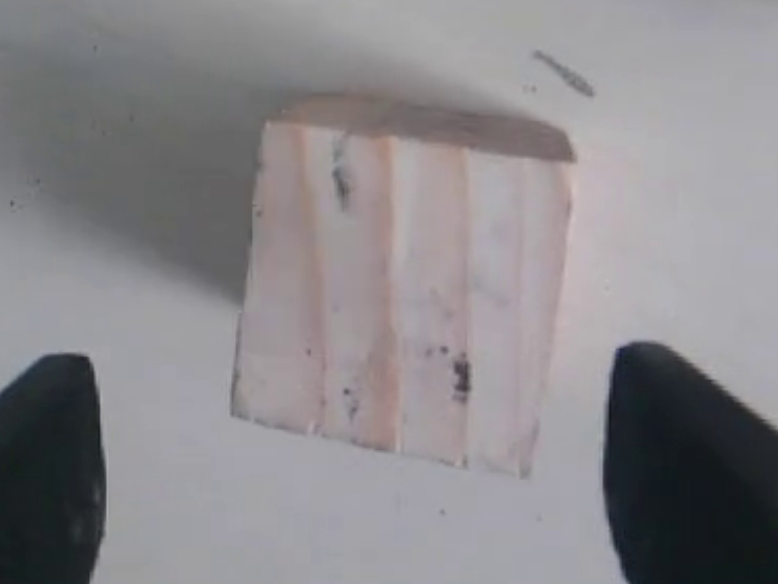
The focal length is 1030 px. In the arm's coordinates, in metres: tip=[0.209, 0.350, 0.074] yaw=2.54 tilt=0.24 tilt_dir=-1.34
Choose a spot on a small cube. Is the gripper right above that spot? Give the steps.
Small cube: pixel (401, 303)
Going straight down, the gripper lands at: (394, 305)
Error right in the picture ≈ 0.001 m
Error up in the picture ≈ 0.000 m
Picture right, in the arm's axes = (cos(yaw), sin(yaw)) = (cos(2.54), sin(2.54)) = (-0.824, 0.566)
Picture up, in the arm's axes = (-sin(yaw), cos(yaw)) = (-0.566, -0.824)
Move = error right × picture right + error up × picture up = 0.001 × (-0.824, 0.566) + 0.000 × (-0.566, -0.824) = (-0.001, 0.001) m
Target = tip + move = (0.209, 0.350) + (-0.001, 0.001) = (0.208, 0.351) m
Distance to move = √((-0.001)² + 0.001²) = 0.001 m
Lined up (within 0.02 m)? 0.001 < 0.02, so yes
